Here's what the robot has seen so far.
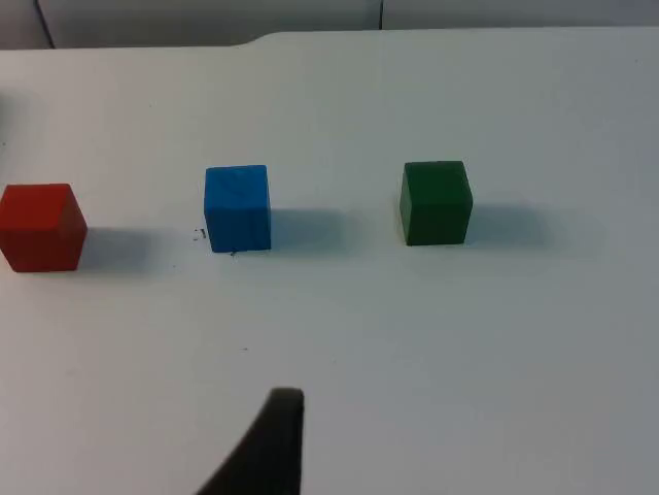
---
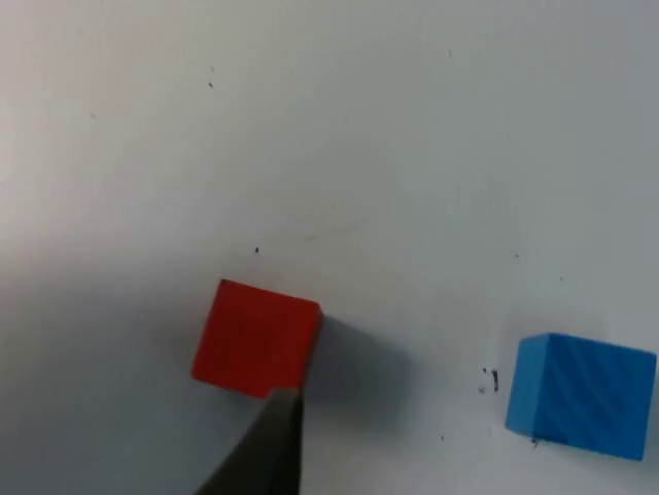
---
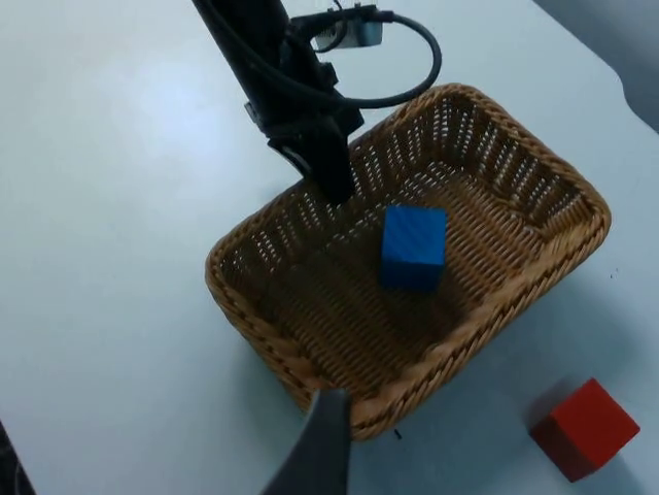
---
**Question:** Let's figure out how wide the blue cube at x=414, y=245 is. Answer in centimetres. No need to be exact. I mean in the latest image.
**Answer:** 5 centimetres

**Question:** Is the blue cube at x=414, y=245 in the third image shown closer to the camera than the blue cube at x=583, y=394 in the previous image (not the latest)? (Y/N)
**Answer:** N

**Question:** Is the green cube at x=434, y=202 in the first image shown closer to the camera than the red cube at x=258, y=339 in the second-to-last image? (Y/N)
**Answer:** N

